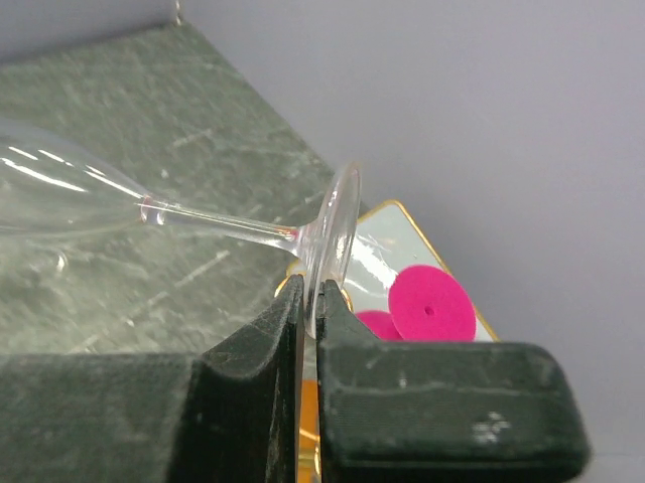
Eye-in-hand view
Between the point at x=194, y=74 and the point at x=621, y=228, the one closer to the camera is the point at x=621, y=228.
The distance from the point at x=453, y=35 to the point at x=370, y=134 is 0.214 meters.
In the comparison between the point at x=370, y=134 and the point at x=600, y=226, the closer to the camera is the point at x=600, y=226.
In the comparison between the point at x=453, y=35 and the point at x=388, y=158, the closer to the camera is the point at x=453, y=35.
Seen from the camera, the point at x=480, y=25 lies at a depth of 0.459 meters.
The point at x=194, y=74 lies at a distance from the point at x=621, y=228 of about 0.773 meters.
